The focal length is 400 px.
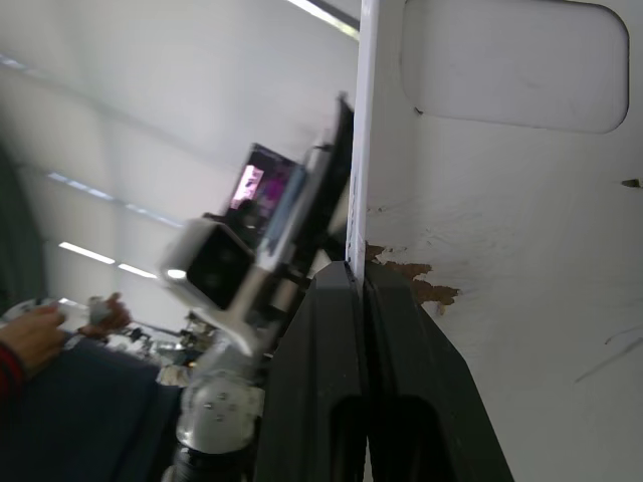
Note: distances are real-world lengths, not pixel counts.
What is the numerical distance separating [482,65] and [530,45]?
16 millimetres

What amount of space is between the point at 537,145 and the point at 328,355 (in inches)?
3.69

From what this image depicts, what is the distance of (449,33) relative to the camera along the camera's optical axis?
11.5cm

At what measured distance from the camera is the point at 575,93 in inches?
4.55

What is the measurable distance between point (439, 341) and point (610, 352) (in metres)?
0.08

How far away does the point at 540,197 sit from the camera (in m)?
0.11

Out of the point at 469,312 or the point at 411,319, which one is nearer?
the point at 411,319

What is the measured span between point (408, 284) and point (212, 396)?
0.862 ft

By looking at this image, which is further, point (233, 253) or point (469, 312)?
point (233, 253)

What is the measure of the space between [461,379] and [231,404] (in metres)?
0.27

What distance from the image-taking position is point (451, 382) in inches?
2.49

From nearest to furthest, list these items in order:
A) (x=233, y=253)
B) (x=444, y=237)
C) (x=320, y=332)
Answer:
(x=320, y=332)
(x=444, y=237)
(x=233, y=253)

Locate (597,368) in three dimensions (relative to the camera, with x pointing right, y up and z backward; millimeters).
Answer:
(81, -37, -112)

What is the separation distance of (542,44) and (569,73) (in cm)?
1.2

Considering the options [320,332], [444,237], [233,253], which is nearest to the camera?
[320,332]

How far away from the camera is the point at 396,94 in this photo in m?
0.11

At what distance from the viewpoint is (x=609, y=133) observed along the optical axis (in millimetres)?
118

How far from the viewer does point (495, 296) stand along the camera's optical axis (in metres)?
0.11

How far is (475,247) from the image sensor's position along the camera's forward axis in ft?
0.35

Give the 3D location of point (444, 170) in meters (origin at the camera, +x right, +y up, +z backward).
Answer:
(0.035, 0.019, -0.108)

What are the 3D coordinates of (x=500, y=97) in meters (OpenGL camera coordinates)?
(0.055, 0.042, -0.116)

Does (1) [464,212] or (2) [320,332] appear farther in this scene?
(1) [464,212]

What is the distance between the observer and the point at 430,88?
11.4 centimetres
